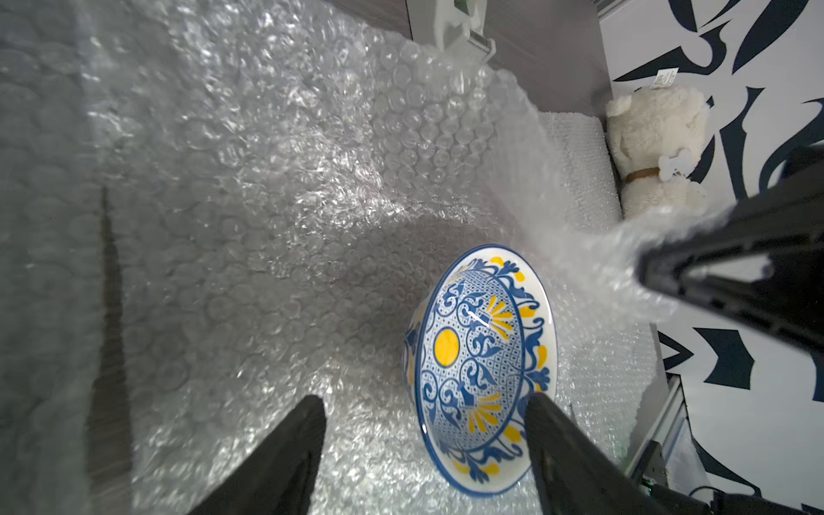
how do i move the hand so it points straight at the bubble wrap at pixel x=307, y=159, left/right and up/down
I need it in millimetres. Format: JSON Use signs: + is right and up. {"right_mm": -60, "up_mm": 58}
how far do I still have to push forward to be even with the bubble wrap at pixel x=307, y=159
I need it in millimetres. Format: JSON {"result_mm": 99}
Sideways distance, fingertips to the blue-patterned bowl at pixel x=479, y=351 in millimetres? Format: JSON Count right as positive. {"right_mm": 42}
